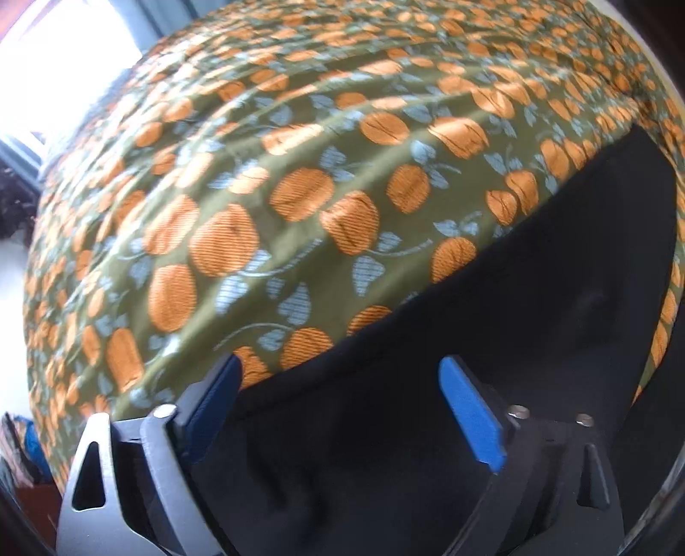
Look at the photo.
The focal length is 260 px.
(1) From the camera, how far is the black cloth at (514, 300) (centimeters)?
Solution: 13.2 cm
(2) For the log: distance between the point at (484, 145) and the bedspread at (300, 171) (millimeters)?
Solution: 145 mm
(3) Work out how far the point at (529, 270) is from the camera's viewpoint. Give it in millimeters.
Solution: 135 mm
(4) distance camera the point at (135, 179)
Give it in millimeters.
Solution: 193 mm
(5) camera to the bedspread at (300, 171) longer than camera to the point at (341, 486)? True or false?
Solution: True
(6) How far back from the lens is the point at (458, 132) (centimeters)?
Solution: 16.5 cm
